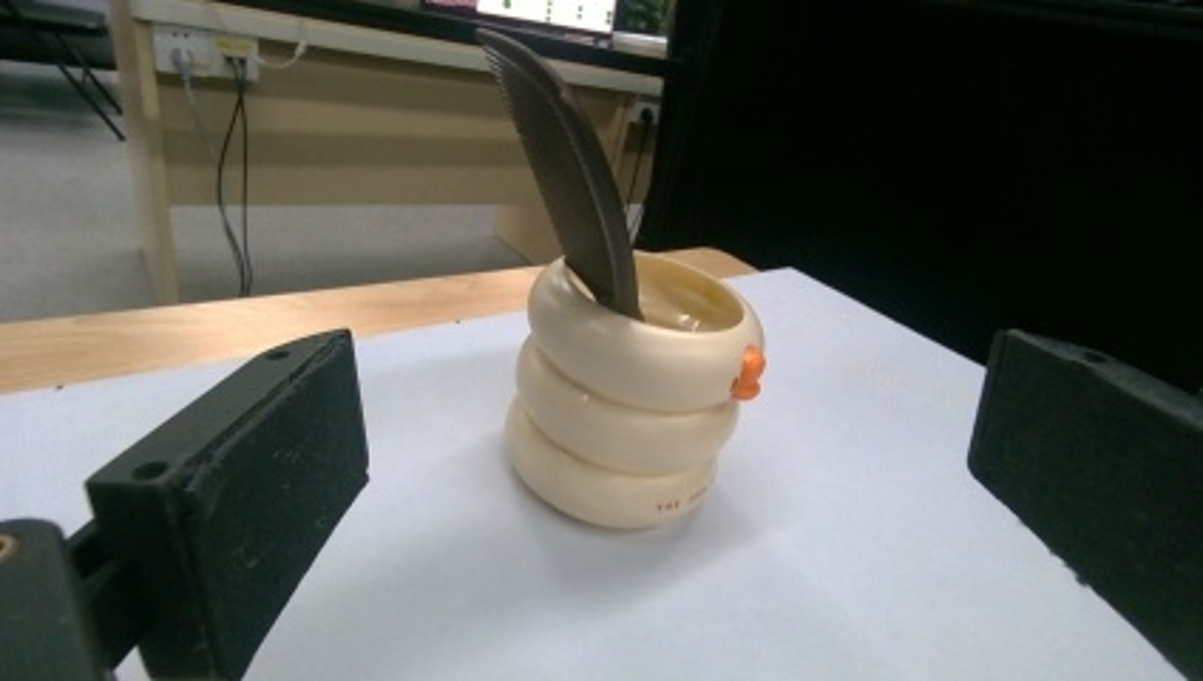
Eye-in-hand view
Query: Moving the wall socket strip at 202,43 toward the dark curved spatula at 583,200: is that a move to the left or to the right in this view?
Result: Right.
Query: Is the ribbed cream ceramic cup at 634,387 too wide to fit between the fingers when they open to 4 centimeters?
Result: Yes.
Query: Seen from the camera, does the wall socket strip at 202,43 have to move closer or farther to get over to the ribbed cream ceramic cup at 634,387?
Result: Closer.
